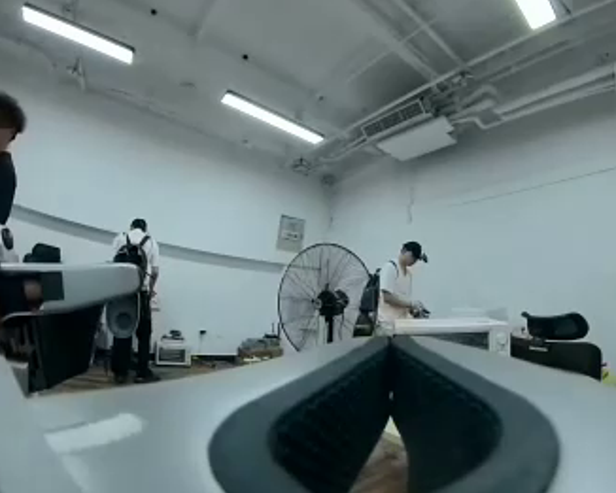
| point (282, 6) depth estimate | 83 in. |
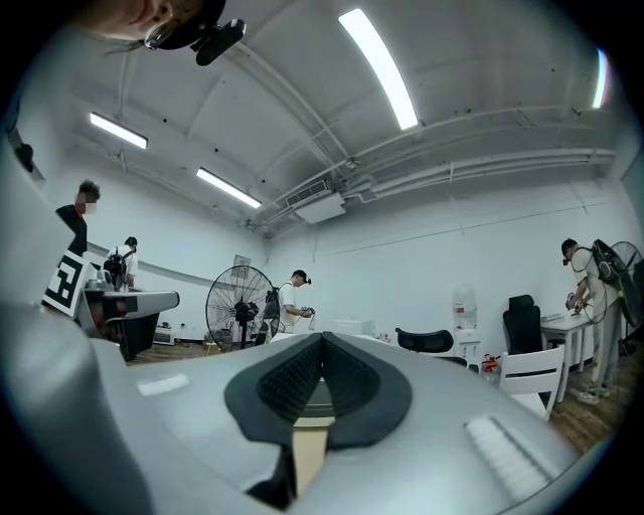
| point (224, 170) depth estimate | 96 in. |
